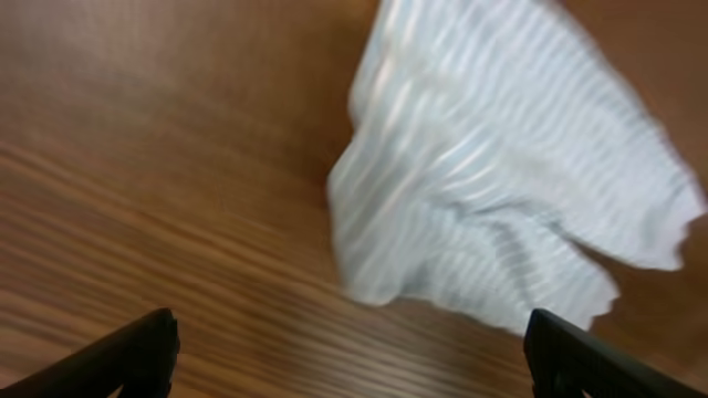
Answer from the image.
I want to know how far the surface at (293,366) is from the camera.
[A] 12.9 inches [B] 18.5 inches [C] 9.0 inches [D] 6.2 inches
Answer:
[C]
Range to the surface at (186,196)?
[A] 3.4 inches [B] 7.3 inches
Answer:
[B]
Can you tell how far the surface at (488,275) is from the camera?
[A] 9.8 inches [B] 6.2 inches
Answer:
[A]
Compute the depth of the surface at (258,284) in camera coordinates.
[A] 8.2 inches [B] 19.1 inches [C] 29.2 inches [D] 12.5 inches
Answer:
[A]
depth of the surface at (292,226)
[A] 4.5 inches [B] 8.0 inches
Answer:
[B]
camera to the surface at (370,59) distance pls
[A] 14.7 inches [B] 3.9 inches [C] 7.6 inches
Answer:
[C]
Find the depth of the surface at (462,137).
[A] 5.1 inches [B] 8.6 inches [C] 3.0 inches [D] 14.5 inches
Answer:
[B]
